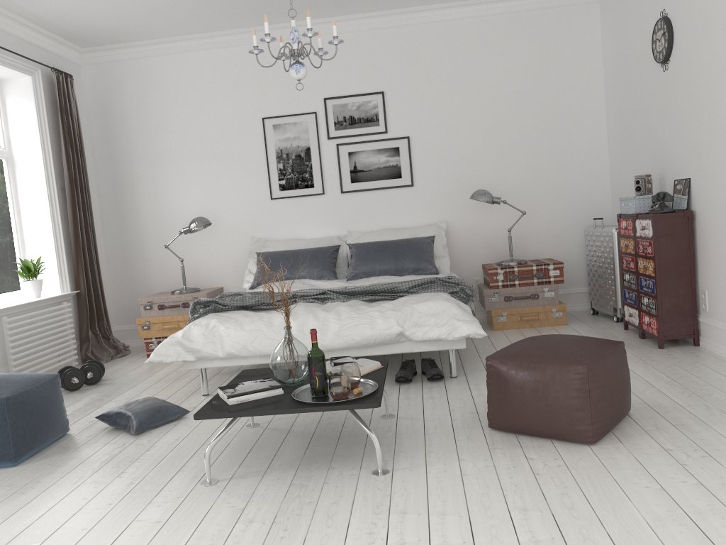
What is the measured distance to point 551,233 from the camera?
6121 mm

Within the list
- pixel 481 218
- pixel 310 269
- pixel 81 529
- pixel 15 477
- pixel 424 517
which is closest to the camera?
pixel 424 517

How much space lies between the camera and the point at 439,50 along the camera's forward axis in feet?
19.8

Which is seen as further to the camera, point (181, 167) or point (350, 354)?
point (181, 167)

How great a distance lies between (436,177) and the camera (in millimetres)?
6161

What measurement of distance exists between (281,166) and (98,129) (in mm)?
1920

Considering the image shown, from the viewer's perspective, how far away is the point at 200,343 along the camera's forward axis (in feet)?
13.3

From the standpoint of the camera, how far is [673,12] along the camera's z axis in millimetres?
4325

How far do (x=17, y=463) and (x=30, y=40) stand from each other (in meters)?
3.93

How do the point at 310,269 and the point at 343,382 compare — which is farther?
the point at 310,269

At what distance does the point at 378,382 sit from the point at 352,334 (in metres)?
1.02

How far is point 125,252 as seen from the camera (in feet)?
21.3

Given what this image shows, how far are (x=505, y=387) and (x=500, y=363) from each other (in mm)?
115

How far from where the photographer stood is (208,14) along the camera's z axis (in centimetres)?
562

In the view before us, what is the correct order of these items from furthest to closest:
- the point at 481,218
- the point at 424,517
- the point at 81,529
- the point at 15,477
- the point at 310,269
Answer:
1. the point at 481,218
2. the point at 310,269
3. the point at 15,477
4. the point at 81,529
5. the point at 424,517

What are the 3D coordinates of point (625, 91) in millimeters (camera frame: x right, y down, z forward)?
(2255, -1549, 5397)

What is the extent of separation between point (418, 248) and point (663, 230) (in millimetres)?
2069

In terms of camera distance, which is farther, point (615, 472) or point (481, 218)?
point (481, 218)

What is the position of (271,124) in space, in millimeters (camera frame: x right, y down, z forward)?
(-910, -1466, 6235)

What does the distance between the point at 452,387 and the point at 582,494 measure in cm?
158

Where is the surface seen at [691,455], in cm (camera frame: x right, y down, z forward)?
(134, 75, 257)

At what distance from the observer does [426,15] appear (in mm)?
6004

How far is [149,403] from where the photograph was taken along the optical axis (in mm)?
3713
